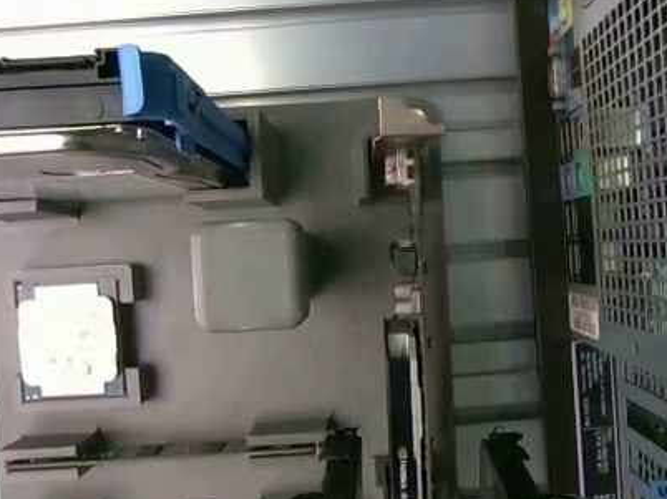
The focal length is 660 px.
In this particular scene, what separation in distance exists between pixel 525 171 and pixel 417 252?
0.091 m

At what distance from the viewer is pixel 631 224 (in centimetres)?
21.6

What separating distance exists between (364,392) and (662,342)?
0.147 meters

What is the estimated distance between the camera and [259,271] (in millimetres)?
170

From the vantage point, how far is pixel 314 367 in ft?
1.014

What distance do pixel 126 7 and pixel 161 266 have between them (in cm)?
12.6

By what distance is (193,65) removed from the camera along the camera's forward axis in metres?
0.320

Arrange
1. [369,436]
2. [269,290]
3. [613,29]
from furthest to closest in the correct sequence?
[369,436], [613,29], [269,290]

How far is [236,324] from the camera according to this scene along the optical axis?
171mm

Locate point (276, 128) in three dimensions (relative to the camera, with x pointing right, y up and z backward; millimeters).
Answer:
(-26, 57, -311)

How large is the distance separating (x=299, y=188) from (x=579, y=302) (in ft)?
0.450

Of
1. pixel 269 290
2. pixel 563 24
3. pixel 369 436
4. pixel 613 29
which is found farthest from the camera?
pixel 369 436

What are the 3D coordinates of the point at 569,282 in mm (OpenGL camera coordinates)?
(107, -15, -286)

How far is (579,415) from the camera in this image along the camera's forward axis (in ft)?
0.953

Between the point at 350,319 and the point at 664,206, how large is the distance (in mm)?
157

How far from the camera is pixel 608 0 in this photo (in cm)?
22.2

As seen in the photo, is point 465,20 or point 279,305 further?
point 465,20

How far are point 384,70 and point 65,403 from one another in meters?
0.213

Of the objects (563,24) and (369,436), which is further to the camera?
(369,436)

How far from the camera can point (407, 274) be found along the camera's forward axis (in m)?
0.238

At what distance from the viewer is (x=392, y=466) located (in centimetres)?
23.5

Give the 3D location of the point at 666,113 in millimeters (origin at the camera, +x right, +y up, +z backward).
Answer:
(97, 40, -183)

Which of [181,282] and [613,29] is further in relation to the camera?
[181,282]
